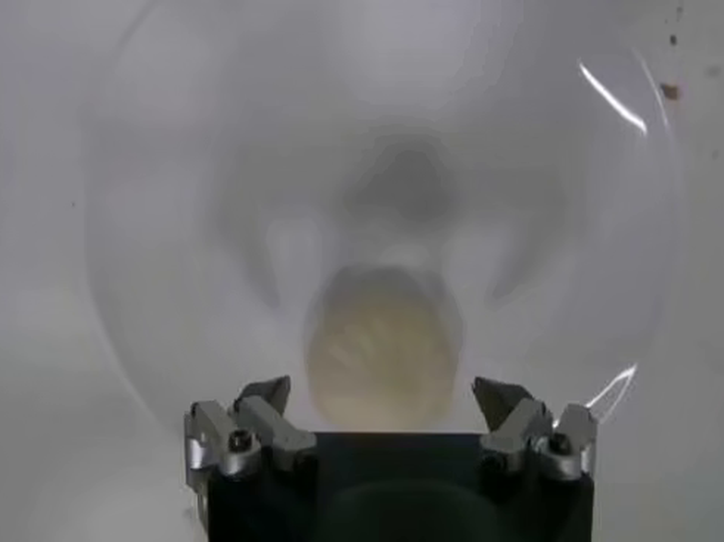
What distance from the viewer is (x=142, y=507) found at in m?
0.270

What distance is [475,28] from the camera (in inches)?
10.07

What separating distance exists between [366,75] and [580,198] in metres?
0.135

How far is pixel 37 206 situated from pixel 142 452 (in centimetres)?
14.6

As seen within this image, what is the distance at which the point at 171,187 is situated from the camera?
25.6cm

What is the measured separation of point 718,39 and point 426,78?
0.175 m

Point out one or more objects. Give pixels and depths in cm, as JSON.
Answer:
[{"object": "bun", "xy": [379, 346], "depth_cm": 27.1}]

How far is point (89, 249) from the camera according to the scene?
25.8 centimetres

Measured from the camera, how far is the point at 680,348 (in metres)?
0.288

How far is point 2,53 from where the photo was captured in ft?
0.827

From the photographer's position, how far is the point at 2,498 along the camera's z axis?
0.865 feet

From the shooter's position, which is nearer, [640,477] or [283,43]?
[283,43]

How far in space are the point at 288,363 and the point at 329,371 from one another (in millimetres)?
23

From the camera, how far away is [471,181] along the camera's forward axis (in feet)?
0.891

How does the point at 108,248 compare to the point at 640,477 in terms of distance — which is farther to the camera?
the point at 640,477

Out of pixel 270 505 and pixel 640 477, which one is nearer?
pixel 270 505

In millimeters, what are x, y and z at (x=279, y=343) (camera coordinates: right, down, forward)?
(-46, 40, 267)

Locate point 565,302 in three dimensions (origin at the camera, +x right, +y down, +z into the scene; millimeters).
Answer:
(114, 18, 269)
